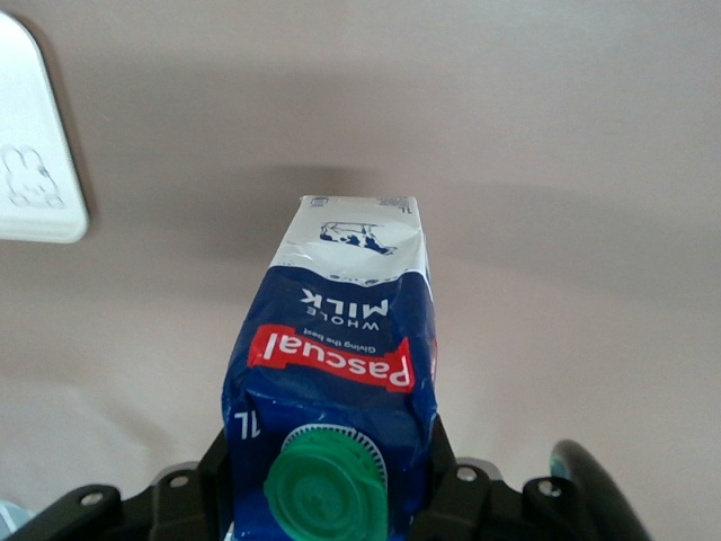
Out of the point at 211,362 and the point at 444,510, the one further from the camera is the point at 211,362.
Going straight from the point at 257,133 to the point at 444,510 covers 15.0 inches.
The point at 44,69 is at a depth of 15.6 inches.
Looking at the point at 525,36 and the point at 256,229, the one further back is the point at 256,229.
